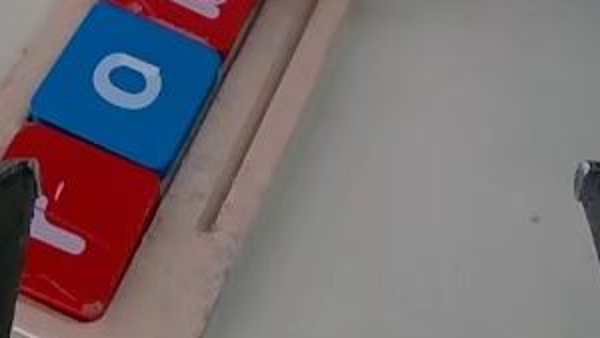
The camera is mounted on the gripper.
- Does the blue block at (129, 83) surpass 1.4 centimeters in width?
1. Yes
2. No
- 1
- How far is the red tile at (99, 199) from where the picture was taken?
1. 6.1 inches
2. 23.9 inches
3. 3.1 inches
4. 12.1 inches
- 1
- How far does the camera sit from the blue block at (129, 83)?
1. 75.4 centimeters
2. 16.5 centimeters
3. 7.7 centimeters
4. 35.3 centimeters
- 2
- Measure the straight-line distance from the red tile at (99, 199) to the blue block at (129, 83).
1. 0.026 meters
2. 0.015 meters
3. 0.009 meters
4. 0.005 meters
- 1
